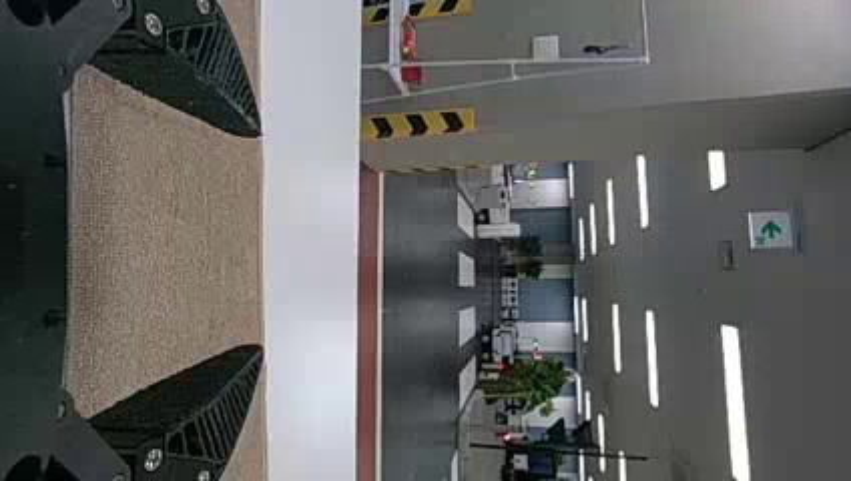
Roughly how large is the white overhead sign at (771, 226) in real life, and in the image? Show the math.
Physical span ≈ 22.4 cm
Edges: (771, 211), (771, 247)
Span in the image = 247 - 211 = 36 px
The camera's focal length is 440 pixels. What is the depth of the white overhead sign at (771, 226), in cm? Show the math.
Distance = focal length · physical span / span in the image = 440 · 22.4 / 36 = 273.8 cm
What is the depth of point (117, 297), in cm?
25.2
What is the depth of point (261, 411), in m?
0.393
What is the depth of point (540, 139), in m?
2.432
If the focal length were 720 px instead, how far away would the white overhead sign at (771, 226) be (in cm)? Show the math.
Distance = focal length · physical span / span in the image = 720 · 22.4 / 36 = 448.0 cm
